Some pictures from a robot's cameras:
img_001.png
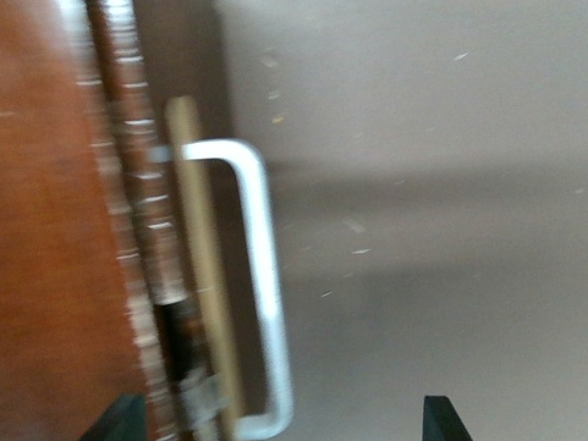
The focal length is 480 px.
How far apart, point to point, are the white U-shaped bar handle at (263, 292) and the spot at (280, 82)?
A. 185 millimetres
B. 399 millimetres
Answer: A
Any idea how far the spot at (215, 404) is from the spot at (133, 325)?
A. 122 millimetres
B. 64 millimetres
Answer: B
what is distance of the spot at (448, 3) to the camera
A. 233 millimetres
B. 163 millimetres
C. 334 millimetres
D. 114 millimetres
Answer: C
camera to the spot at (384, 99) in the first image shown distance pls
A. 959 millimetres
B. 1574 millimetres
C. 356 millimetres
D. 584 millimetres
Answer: C
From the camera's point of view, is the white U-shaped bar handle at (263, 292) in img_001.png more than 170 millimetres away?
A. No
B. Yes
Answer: B
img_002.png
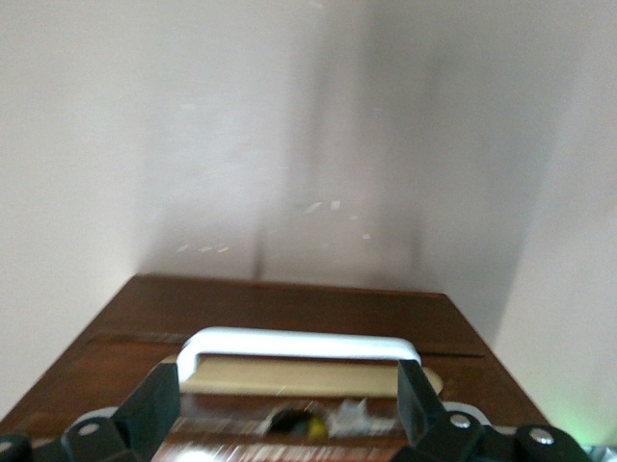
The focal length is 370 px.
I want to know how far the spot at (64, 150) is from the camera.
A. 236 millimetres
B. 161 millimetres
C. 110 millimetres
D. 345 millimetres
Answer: D
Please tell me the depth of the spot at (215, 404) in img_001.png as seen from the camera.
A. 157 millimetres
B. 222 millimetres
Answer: B
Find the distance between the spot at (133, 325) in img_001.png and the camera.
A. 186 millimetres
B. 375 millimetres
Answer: A
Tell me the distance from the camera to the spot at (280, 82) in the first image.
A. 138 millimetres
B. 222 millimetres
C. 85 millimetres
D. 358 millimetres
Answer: D
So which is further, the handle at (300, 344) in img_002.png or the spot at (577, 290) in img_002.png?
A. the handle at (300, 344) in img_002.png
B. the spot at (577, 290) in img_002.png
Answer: B
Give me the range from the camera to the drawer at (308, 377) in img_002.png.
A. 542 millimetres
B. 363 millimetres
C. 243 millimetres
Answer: C
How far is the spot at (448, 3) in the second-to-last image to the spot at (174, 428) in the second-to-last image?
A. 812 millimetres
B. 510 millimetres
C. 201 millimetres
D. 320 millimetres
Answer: D
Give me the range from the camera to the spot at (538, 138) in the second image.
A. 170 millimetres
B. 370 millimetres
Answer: B
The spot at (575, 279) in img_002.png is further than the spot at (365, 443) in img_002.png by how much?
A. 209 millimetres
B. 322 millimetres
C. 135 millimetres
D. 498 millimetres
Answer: A
